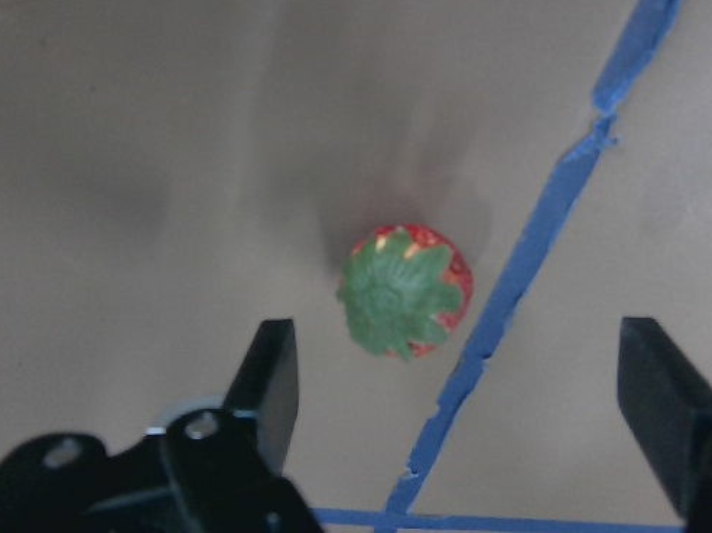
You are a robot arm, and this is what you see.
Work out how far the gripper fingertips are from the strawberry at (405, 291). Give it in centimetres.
The gap from the gripper tips to the strawberry at (405, 291) is around 2.3 centimetres.
